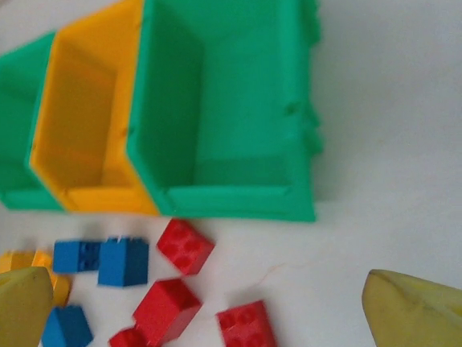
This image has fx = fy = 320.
- If the blue brick at 123,258 is towed to the right on screen, is it being pulled toward the red lego at 248,337?
- yes
- If the orange bin at 79,158 were pushed sideways toward the image's middle, would it go left or right?
- right
- After the red lego at 248,337 and the blue brick at 123,258 trade places, the red lego at 248,337 ends up on which side of where it started in the image, left or right?
- left
- With scissors working down from the picture's top, which of the red lego at 248,337 or the blue brick at 123,258 do they reach first?
- the blue brick
